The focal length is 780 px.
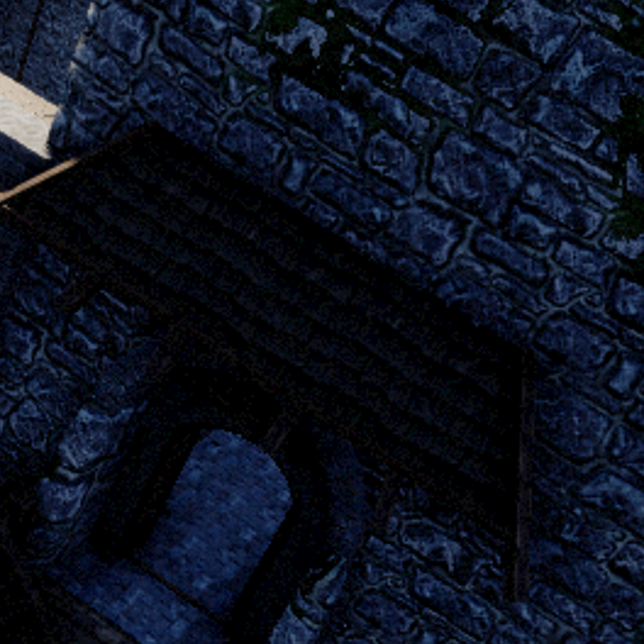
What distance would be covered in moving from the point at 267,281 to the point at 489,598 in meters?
3.87

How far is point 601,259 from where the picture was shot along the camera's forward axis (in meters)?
6.72

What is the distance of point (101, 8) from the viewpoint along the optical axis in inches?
313

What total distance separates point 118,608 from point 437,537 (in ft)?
14.4

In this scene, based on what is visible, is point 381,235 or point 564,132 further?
point 381,235

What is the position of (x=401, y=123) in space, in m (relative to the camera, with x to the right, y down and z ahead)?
(0.70, -1.73, 7.07)

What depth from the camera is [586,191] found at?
6.66 m

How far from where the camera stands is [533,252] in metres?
6.90

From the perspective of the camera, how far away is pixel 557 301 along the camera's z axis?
6911 mm

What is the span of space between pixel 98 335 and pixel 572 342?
497 centimetres

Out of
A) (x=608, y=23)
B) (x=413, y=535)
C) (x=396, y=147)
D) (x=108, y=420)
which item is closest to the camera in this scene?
(x=608, y=23)

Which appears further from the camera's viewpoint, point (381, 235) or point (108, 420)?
point (108, 420)

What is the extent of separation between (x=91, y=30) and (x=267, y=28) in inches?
76.7

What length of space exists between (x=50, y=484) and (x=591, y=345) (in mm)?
6160

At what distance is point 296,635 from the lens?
8.26 meters

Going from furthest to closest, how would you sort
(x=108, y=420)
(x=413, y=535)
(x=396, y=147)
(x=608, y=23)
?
(x=108, y=420)
(x=413, y=535)
(x=396, y=147)
(x=608, y=23)

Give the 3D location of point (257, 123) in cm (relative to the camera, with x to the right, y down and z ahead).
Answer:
(-61, -183, 753)

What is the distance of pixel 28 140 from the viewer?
8503 mm

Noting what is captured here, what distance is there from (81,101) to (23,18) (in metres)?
19.7

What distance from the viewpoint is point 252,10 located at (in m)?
7.33

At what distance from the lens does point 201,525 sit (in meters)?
11.7

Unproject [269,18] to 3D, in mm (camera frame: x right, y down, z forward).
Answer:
(-470, -2701, 7290)

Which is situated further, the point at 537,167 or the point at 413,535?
the point at 413,535
